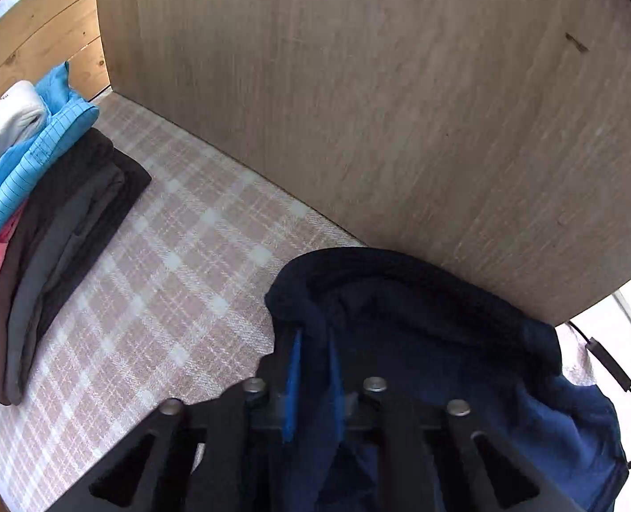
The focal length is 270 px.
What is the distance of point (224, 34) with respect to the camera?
0.376ft

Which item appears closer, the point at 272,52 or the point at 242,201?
the point at 272,52

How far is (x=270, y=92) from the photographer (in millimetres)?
131

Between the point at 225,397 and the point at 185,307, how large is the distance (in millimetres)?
84

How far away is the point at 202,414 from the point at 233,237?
108mm

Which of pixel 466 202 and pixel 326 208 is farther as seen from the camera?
pixel 326 208

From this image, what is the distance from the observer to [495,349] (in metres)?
0.125

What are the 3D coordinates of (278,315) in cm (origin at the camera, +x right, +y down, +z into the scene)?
(-1.8, 3.0, 13.2)

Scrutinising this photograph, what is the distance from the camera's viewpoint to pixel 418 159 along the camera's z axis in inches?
4.26

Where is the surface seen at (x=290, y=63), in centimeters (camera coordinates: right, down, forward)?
(-1.2, -9.6, 11.1)

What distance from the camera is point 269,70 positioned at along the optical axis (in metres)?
0.121

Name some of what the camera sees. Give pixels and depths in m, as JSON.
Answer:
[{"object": "upright wooden board", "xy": [402, 120], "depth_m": 0.101}]

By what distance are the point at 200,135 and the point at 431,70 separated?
17.9 centimetres

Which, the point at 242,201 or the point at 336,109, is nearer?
the point at 336,109

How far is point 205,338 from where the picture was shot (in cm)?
13.5

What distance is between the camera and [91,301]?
0.471 feet

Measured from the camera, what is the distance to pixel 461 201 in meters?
0.106

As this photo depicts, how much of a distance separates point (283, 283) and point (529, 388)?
0.159 m
